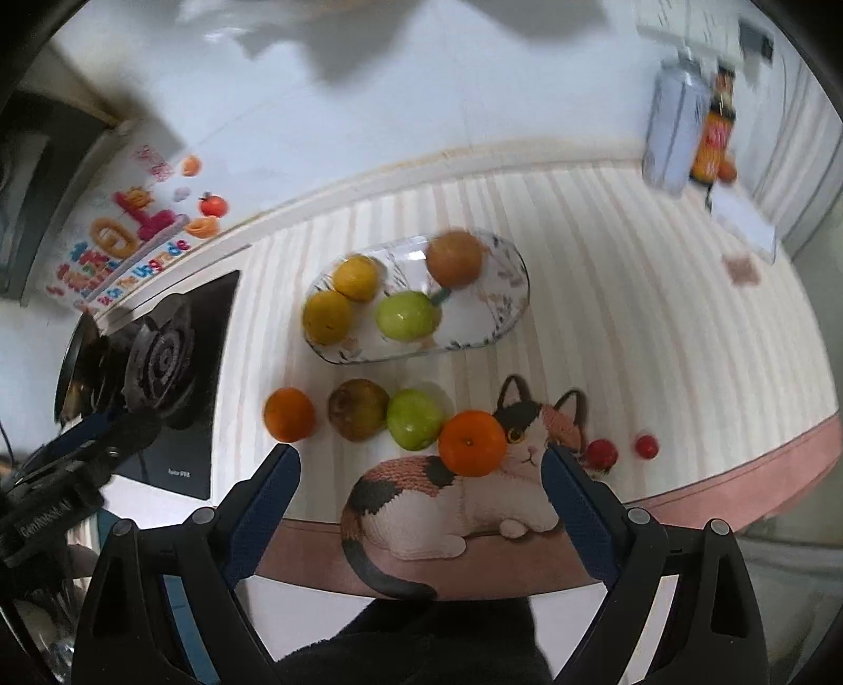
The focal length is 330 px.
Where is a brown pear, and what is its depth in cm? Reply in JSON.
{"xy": [359, 410], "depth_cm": 30.6}
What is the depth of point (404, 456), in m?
0.334
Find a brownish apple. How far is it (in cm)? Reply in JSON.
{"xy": [454, 258], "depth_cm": 33.1}
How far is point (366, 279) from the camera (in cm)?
37.2
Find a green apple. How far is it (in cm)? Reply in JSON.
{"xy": [409, 315], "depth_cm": 33.0}
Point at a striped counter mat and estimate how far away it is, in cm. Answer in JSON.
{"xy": [659, 327], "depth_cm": 30.3}
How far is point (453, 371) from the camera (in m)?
0.352
